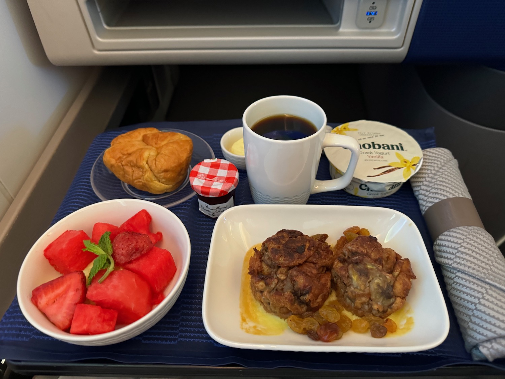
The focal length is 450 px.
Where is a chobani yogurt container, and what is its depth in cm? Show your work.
Pixel: (375, 158)
Endpoints: (324, 152), (421, 161)
Span in pixels = √((421 − 324)² + (161 − 152)²) = 97 px
Real span ≈ 9.7 cm
Depth = focal length × real span ÷ span in pixels = 450 × 9.7 ÷ 97 = 45.0 cm
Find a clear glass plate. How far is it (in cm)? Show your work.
Pixel: (128, 191)
Endpoints: (93, 190), (214, 157)
Span in pixels = √((214 − 93)² + (190 − 157)²) = 125 px
Real span ≈ 12.8 cm
Depth = focal length × real span ÷ span in pixels = 450 × 12.8 ÷ 125 = 46.1 cm
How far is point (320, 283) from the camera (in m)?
0.354
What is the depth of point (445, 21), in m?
0.483
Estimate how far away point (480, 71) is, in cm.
53.6
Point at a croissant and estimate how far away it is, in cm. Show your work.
Pixel: (150, 159)
Endpoints: (103, 157), (190, 160)
Span in pixels = √((190 − 103)² + (160 − 157)²) = 87 px
Real span ≈ 8.5 cm
Depth = focal length × real span ÷ span in pixels = 450 × 8.5 ÷ 87 = 44.0 cm
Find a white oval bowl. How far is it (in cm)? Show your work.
Pixel: (85, 223)
Endpoints: (20, 303), (187, 230)
Span in pixels = √((187 − 20)² + (303 − 230)²) = 182 px
Real span ≈ 14.8 cm
Depth = focal length × real span ÷ span in pixels = 450 × 14.8 ÷ 182 = 36.6 cm
